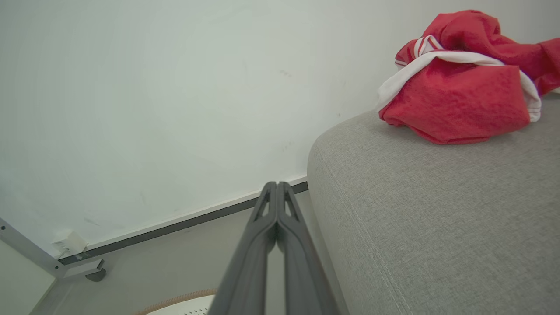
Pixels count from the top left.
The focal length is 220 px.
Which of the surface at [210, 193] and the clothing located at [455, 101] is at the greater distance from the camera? The surface at [210, 193].
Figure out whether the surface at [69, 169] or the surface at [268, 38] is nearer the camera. The surface at [268, 38].
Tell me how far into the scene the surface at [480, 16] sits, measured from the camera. About 23.2 cm.
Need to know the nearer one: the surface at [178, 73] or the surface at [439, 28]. The surface at [439, 28].
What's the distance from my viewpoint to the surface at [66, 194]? About 75.1 cm.
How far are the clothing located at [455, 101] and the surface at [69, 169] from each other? About 103.5 cm.
